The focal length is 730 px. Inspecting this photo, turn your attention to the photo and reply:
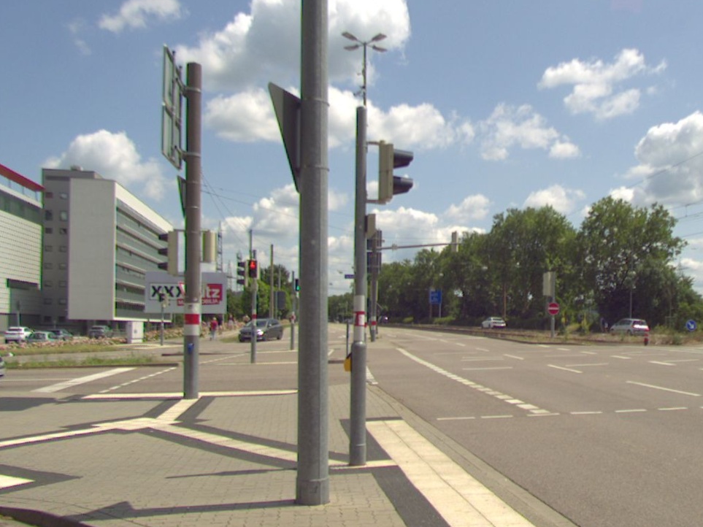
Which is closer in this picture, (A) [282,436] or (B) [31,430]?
(A) [282,436]

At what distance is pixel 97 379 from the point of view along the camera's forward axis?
64.9 ft

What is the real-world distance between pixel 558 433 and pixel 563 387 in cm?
613

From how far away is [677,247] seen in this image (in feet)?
241

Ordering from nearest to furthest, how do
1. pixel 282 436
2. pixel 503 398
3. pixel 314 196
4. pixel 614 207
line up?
1. pixel 314 196
2. pixel 282 436
3. pixel 503 398
4. pixel 614 207

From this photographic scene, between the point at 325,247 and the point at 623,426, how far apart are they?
5.79 metres

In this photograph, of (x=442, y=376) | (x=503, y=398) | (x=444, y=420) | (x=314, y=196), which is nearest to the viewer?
(x=314, y=196)

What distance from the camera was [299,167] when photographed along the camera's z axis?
19.2ft

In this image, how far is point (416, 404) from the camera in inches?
489

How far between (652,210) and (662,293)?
9473mm

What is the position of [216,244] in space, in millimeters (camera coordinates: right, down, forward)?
(-2535, -338, 14575)

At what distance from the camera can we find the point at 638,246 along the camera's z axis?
7327 centimetres

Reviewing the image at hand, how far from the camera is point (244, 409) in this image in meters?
13.0

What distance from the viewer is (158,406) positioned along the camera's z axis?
1392 cm

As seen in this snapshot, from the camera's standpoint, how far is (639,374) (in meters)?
18.0

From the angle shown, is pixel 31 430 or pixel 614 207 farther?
pixel 614 207

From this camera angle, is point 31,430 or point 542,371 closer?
point 31,430

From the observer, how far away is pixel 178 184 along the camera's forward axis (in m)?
14.3

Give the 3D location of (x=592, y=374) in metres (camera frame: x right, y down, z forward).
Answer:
(6.16, 2.74, 17.85)

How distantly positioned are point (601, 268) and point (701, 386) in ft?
216

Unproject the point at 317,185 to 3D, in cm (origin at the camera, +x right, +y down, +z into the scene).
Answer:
(-24, -58, 574)

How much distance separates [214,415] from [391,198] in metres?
6.52

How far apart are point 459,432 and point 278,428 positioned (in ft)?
8.51
